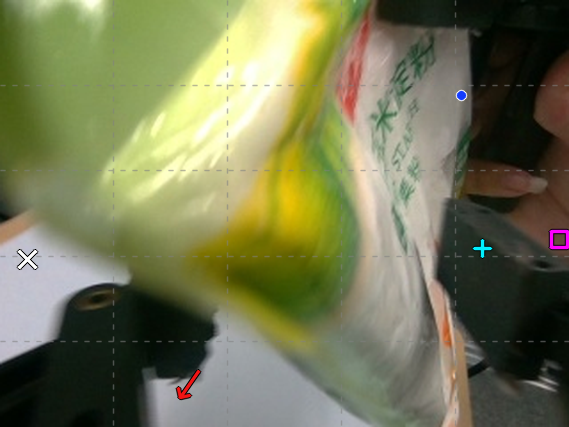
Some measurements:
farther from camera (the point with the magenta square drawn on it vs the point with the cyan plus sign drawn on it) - the point with the magenta square drawn on it
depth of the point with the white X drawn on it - 44 centimetres
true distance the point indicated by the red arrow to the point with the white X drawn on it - 26 centimetres
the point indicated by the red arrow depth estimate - 31 centimetres
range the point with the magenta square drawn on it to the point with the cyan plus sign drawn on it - 13 centimetres
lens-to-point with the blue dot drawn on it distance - 13 centimetres
